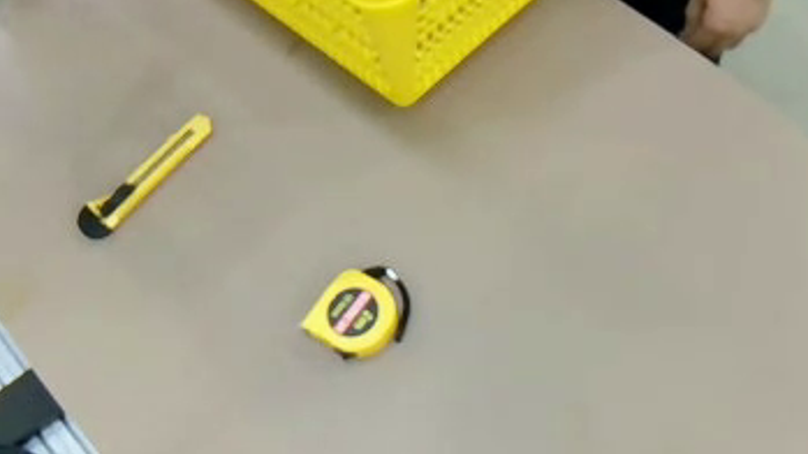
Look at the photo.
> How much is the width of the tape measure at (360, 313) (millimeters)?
64 mm, roughly.
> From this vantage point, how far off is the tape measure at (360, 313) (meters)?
Maybe 0.611 m.
